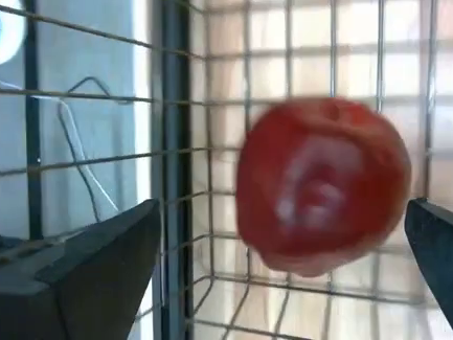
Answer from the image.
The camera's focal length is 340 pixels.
Width of the fruit please. In millimeters, please. Answer in JSON.
Answer:
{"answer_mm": 76}
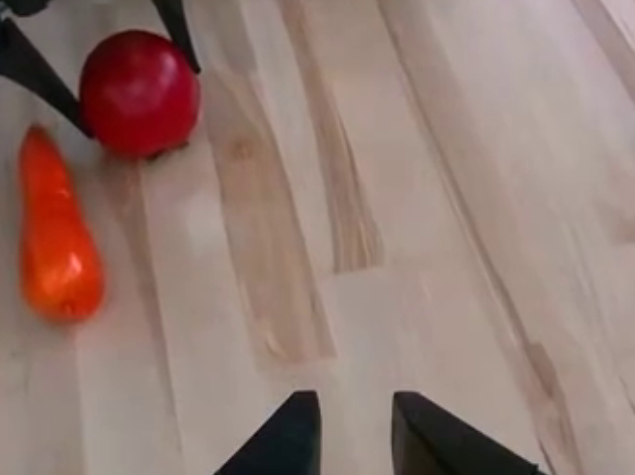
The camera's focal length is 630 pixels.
Width of the carrot please. In millimeters, please. Answer in JSON.
Answer:
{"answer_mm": 34}
